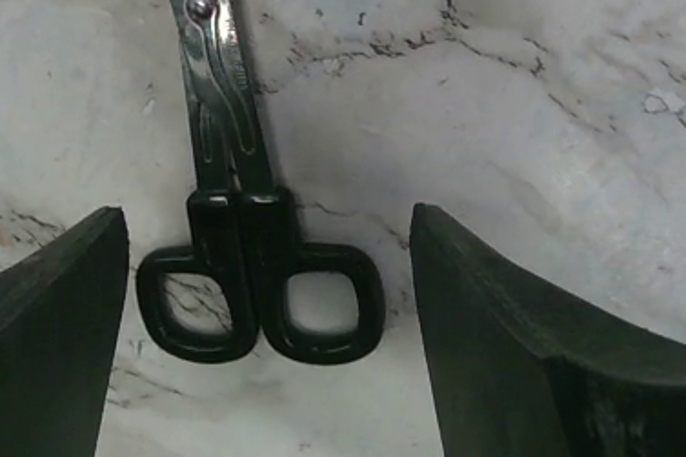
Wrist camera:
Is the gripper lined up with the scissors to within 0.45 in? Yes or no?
no
